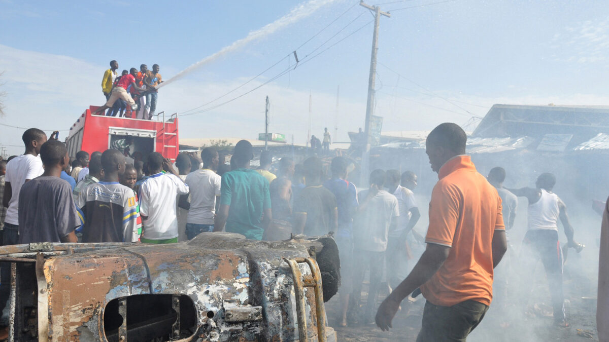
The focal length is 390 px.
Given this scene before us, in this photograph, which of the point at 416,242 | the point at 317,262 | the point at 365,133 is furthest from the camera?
the point at 365,133

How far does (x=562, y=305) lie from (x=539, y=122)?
12.5 meters

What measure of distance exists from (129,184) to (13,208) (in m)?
1.11

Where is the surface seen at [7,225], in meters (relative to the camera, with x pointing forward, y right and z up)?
(3.96, -3.02, -0.56)

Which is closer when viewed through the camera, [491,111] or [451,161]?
[451,161]

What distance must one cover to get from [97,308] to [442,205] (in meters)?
1.95

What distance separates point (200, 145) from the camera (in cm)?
4228

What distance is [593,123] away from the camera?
46.8 feet

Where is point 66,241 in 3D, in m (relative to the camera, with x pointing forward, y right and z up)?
(3.33, -2.03, -0.61)

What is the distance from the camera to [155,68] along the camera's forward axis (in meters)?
11.3

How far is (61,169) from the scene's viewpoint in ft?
11.3

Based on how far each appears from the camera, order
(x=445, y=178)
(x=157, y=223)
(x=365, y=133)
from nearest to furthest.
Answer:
(x=445, y=178) → (x=157, y=223) → (x=365, y=133)

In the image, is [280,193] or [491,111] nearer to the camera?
[280,193]

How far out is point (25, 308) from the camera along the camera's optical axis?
62.2 inches

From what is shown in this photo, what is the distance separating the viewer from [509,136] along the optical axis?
1727 cm

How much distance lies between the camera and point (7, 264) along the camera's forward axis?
196 cm

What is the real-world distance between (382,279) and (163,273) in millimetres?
6076

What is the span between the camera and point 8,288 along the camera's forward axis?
2.02 m

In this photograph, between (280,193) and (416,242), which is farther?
(416,242)

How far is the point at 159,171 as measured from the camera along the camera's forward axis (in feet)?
14.7

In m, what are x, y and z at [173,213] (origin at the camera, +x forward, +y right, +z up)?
(4.31, -1.45, -0.47)

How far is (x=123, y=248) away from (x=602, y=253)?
7.89ft

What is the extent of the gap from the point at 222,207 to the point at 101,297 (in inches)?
108
